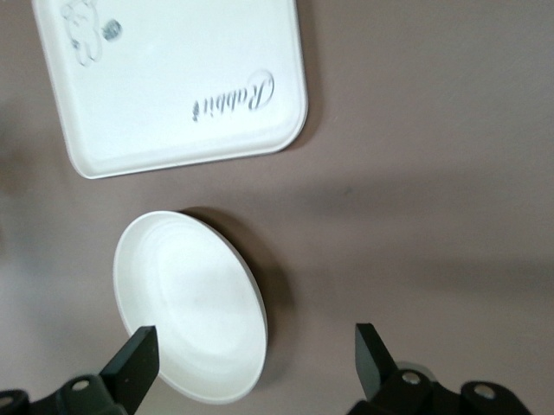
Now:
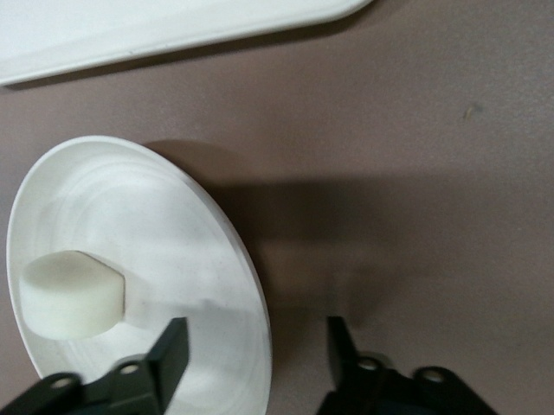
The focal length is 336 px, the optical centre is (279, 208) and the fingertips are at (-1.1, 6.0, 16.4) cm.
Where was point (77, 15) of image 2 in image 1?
[143, 139]
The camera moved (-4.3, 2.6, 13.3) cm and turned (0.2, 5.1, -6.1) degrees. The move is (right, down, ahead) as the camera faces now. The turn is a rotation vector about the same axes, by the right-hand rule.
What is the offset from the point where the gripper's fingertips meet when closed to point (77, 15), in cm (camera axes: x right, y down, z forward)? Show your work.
Match in image 1: (143, 139)
Lens distortion: small
Without the rotation = (143, 139) rotated by (-0.2, -5.1, 6.1) degrees = (116, 121)
Disparity in y = 121 - 15 = 106 px
Pixels from centre = 121 - 208 = -87 px
Depth = (focal length × move down - pixels from centre × move ahead) / disparity = (336 × 2.6 - (-87) × 13.3) / 106 = (873.6 - (-1157.1)) / 106 = 2030.7 / 106 = 19.2 cm
Right of the camera ≈ -11.7 cm
Down from the camera ≈ -11.2 cm
Offset = (right, down, depth) - fingertips = (-11.7, -11.2, 19.2) - (-1.1, 6.0, 16.4) = (-10.6, -17.2, 2.8) cm
Is that point where the fingertips would close? no
